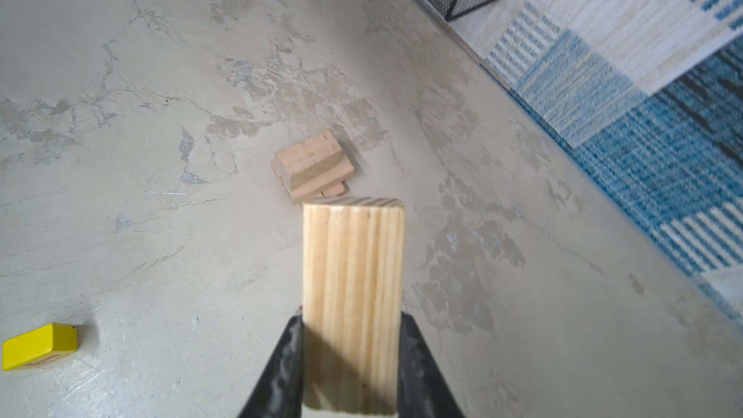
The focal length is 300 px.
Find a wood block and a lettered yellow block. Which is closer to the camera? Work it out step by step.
Wood block: at (355, 229), depth ≈ 8.4 cm
Lettered yellow block: at (46, 343), depth ≈ 21.2 cm
Depths: 8.4 < 21.2
Answer: wood block
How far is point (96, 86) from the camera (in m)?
0.346
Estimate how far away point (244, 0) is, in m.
0.463
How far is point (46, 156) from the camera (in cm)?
29.9
